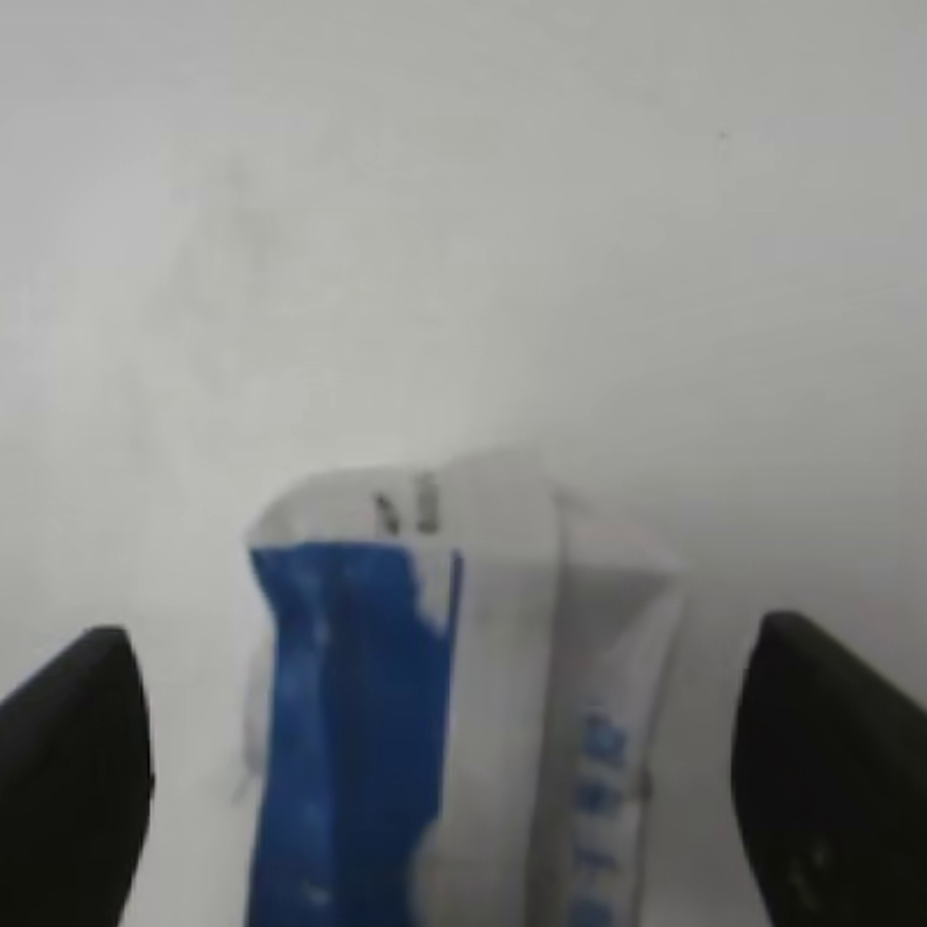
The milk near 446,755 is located 4 centimeters from the end effector's fingertips.
